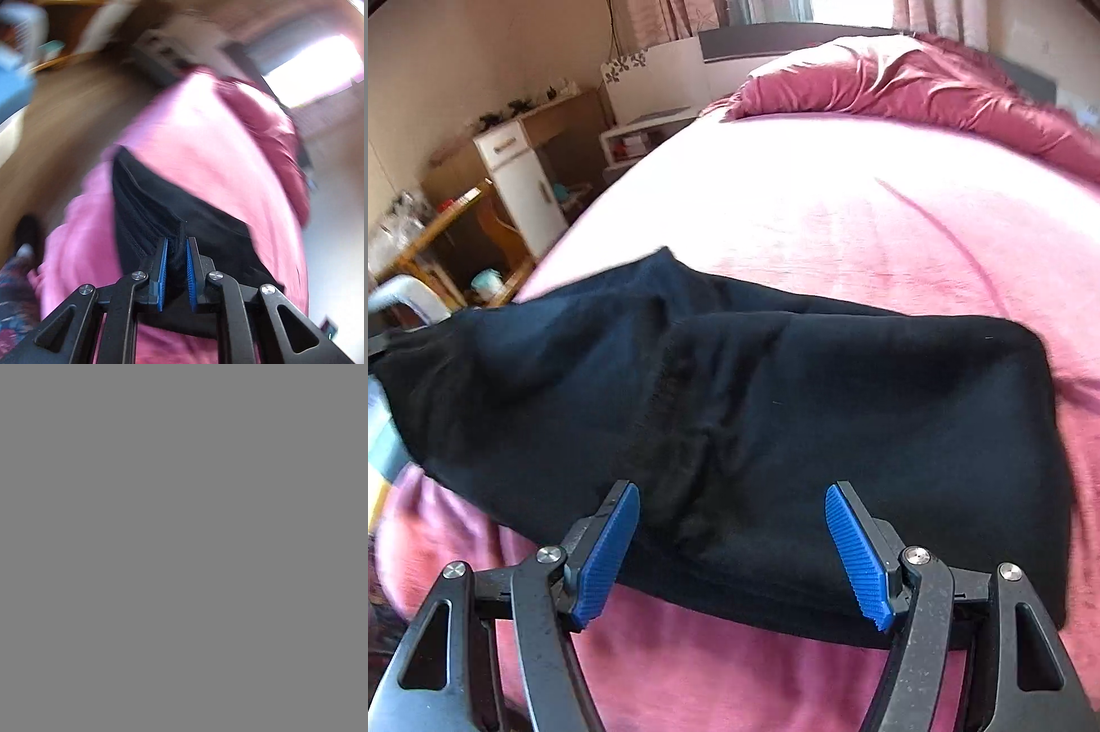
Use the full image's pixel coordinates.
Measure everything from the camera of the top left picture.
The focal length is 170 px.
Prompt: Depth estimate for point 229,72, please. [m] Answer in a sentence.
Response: Relative to the camera, point 229,72 sits at a depth of 1.39 metres.

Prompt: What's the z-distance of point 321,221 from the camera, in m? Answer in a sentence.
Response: In this image, the depth of point 321,221 is roughly 1.72 metres.

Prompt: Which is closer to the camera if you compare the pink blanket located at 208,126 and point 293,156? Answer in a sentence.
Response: When the pink blanket located at 208,126 and point 293,156 are compared by distance to the camera, the closer is the pink blanket located at 208,126.

